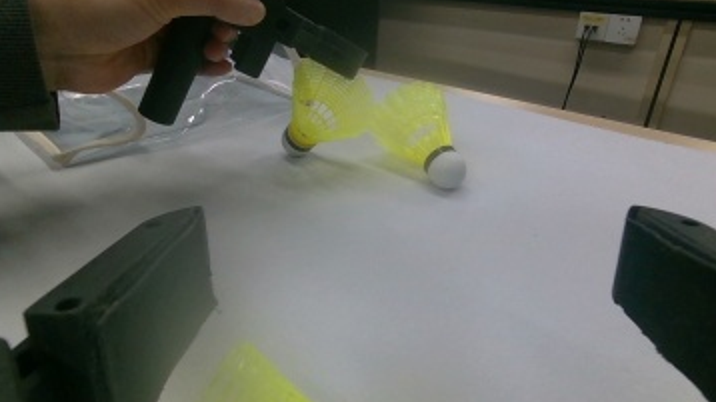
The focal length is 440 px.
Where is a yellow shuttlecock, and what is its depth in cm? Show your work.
Location: (411, 125)
Opposite edges: (408, 160), (446, 107)
Size in the image = sqrt((446 - 408)^2 + (160 - 107)^2) = 65 px
True size ≈ 4.9 cm
Depth = focal length * true size / size in the image = 440 * 4.9 / 65 = 33.2 cm
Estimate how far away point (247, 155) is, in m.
0.357
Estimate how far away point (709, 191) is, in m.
0.309
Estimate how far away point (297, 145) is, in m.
0.336
